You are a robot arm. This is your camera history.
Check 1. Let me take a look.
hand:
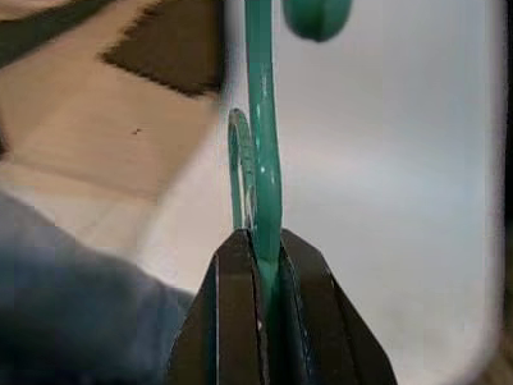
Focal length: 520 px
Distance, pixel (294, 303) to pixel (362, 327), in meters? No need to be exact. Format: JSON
{"estimate_m": 0.01}

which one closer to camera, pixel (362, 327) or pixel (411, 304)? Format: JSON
{"estimate": "pixel (362, 327)"}

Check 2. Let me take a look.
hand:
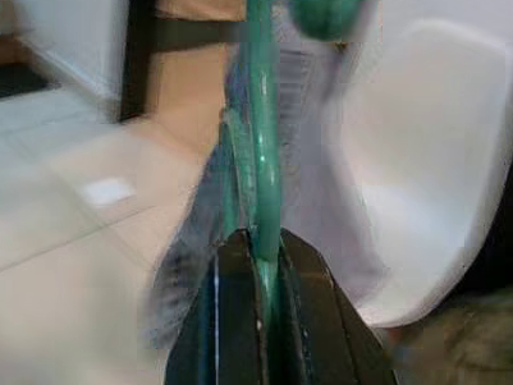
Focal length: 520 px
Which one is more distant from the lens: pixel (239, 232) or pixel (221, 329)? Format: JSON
{"estimate": "pixel (239, 232)"}

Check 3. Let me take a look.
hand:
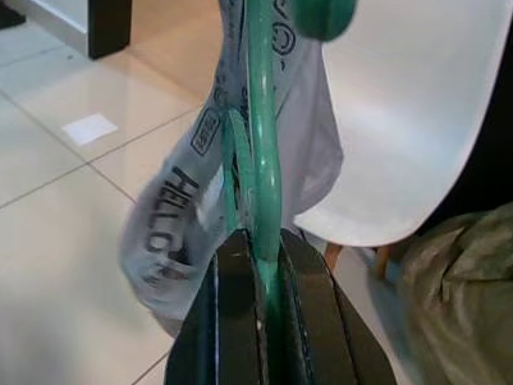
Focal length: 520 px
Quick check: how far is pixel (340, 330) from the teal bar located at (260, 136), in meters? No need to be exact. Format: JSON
{"estimate_m": 0.04}

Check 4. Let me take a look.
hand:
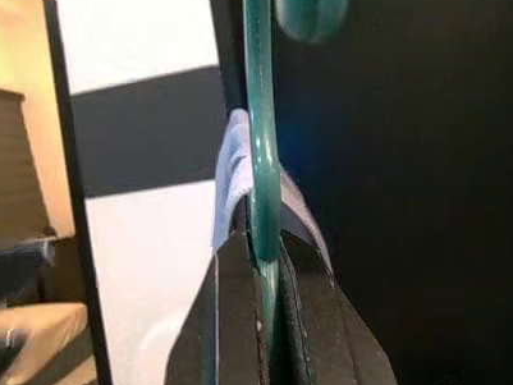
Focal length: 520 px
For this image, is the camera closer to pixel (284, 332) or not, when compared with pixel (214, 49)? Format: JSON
{"estimate": true}

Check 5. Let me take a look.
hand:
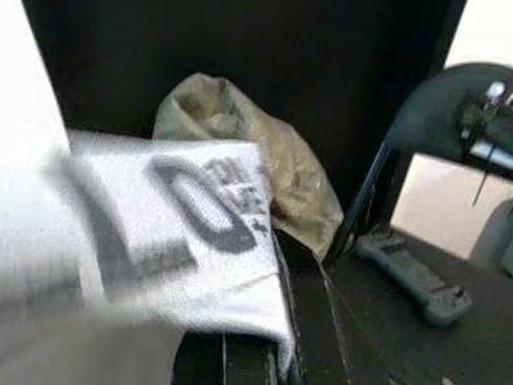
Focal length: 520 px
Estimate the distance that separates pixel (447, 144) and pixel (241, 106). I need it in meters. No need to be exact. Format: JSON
{"estimate_m": 0.38}

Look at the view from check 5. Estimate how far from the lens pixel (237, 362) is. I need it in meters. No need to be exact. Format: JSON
{"estimate_m": 0.07}

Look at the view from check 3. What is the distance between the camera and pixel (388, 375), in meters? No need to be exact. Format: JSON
{"estimate_m": 0.07}

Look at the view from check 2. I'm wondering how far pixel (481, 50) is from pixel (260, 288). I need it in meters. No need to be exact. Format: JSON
{"estimate_m": 1.02}

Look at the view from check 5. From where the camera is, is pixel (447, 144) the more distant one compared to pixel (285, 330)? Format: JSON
{"estimate": true}

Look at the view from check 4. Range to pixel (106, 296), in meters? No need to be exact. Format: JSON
{"estimate_m": 1.05}

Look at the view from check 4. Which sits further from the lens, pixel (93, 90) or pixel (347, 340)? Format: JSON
{"estimate": "pixel (93, 90)"}

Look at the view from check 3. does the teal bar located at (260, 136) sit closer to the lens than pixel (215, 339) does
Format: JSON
{"estimate": false}

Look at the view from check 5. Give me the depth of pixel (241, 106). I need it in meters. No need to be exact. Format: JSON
{"estimate_m": 1.01}

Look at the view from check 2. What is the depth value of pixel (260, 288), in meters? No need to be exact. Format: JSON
{"estimate_m": 0.08}

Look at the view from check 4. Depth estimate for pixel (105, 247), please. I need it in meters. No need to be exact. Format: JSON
{"estimate_m": 1.06}

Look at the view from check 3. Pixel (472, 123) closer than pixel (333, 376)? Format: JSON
{"estimate": false}

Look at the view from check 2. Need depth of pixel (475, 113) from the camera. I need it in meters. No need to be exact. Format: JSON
{"estimate_m": 0.98}

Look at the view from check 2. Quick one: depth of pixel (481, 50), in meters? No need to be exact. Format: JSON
{"estimate_m": 0.97}

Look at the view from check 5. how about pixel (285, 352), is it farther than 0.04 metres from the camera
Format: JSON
{"estimate": true}

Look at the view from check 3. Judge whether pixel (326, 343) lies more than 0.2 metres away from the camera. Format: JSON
{"estimate": false}

